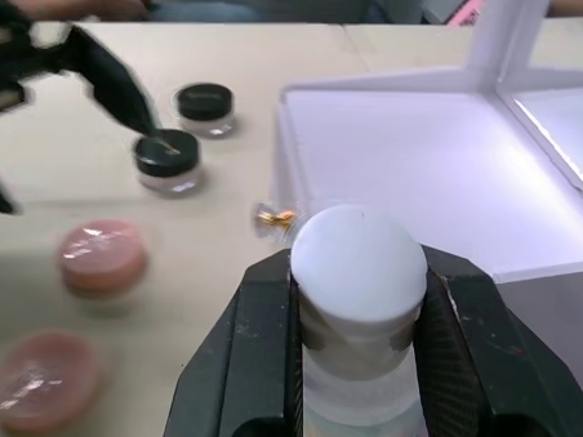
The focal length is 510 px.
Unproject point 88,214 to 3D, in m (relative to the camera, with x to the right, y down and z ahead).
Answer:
(-0.147, -0.003, 0.371)

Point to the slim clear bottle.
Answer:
(357, 409)

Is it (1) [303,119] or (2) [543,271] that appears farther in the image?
(1) [303,119]

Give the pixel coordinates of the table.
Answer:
[230,52]

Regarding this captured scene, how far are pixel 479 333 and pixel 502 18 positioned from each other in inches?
10.64

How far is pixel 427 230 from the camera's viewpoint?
0.186 metres

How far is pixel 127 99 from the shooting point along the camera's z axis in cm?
26.1

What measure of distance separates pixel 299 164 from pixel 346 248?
0.459 ft

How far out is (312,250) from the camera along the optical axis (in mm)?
85

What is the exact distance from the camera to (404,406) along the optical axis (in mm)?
101

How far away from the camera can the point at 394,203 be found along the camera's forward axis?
0.200 m

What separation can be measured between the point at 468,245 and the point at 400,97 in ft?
0.375

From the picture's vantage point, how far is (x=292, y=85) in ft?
0.908

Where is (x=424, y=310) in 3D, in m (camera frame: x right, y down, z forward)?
(0.022, 0.015, 0.083)

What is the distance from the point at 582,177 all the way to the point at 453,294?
17.0cm

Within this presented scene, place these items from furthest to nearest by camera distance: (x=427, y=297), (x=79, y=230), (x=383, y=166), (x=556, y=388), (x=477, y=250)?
(x=79, y=230)
(x=383, y=166)
(x=477, y=250)
(x=427, y=297)
(x=556, y=388)

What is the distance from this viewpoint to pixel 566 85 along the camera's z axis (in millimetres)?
269

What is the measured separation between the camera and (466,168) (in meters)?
0.219

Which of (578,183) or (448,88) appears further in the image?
(448,88)
